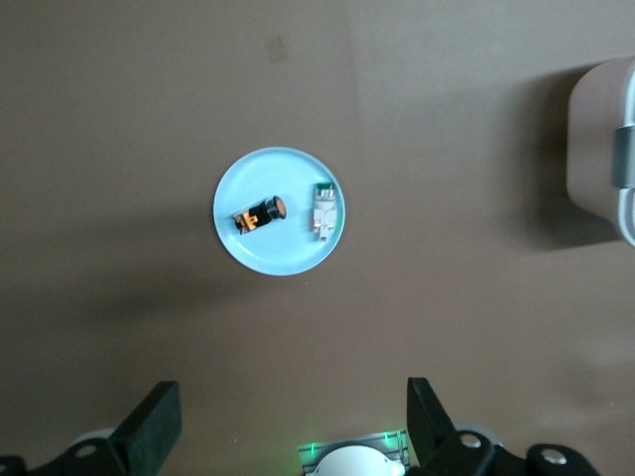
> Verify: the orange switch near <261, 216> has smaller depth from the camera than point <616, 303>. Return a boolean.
True
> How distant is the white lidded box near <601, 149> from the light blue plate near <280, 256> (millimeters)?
429 millimeters
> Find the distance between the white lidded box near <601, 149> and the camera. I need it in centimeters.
44.2 centimeters
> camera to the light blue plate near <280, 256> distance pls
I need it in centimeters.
57.7 centimeters
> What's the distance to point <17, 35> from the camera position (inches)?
18.9 inches
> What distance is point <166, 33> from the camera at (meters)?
0.483 meters
